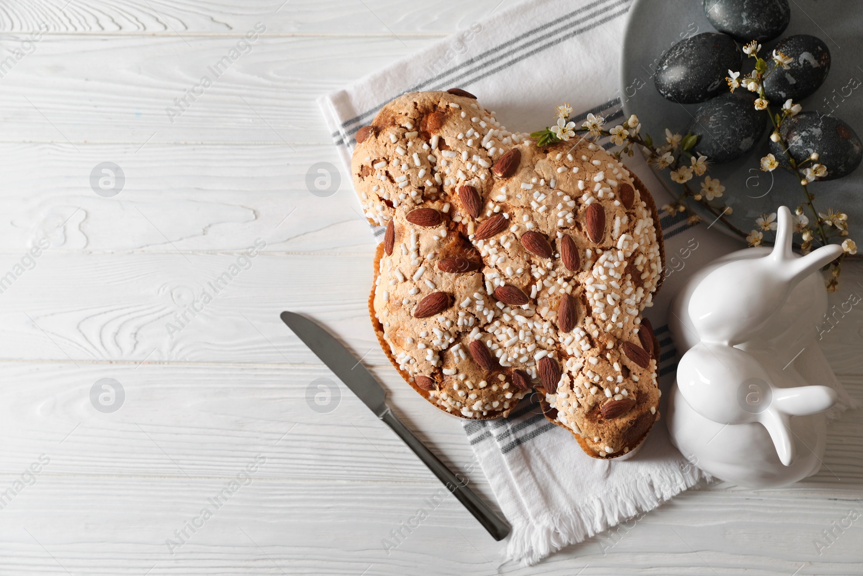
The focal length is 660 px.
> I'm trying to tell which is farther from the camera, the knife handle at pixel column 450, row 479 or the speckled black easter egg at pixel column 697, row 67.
the knife handle
